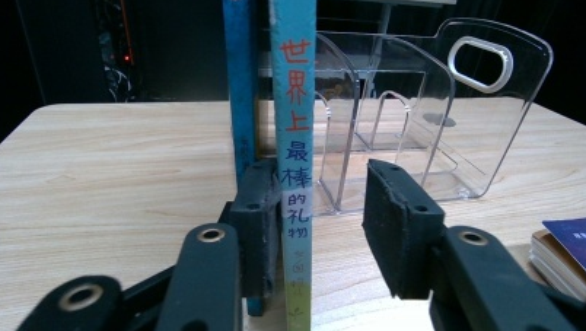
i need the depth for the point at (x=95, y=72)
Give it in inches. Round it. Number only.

49

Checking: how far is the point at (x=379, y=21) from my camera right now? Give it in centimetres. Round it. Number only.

180

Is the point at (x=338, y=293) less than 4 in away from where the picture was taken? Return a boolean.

False

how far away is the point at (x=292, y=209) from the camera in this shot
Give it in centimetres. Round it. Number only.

8

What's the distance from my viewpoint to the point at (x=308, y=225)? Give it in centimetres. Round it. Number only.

8

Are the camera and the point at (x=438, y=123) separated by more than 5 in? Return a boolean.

True

